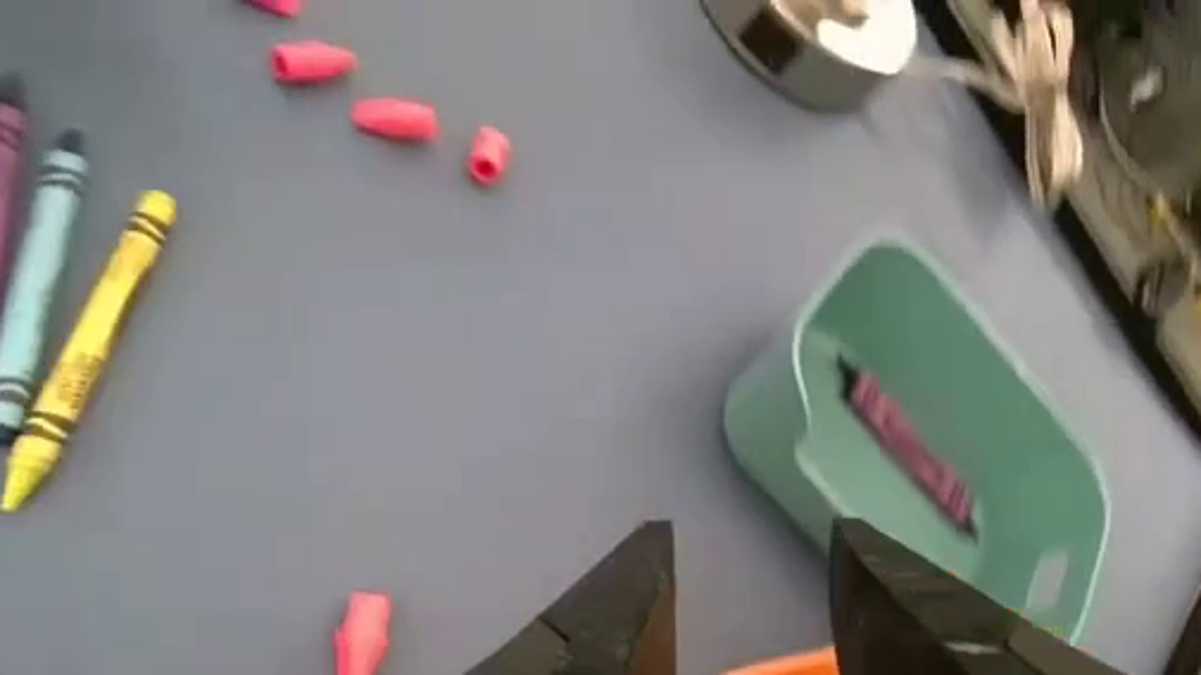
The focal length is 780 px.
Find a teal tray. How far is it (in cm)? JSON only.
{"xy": [888, 319], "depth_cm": 32.5}
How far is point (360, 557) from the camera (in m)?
0.218
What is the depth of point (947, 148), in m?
0.461
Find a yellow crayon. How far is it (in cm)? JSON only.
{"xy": [84, 355], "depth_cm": 19.2}
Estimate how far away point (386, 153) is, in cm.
26.3
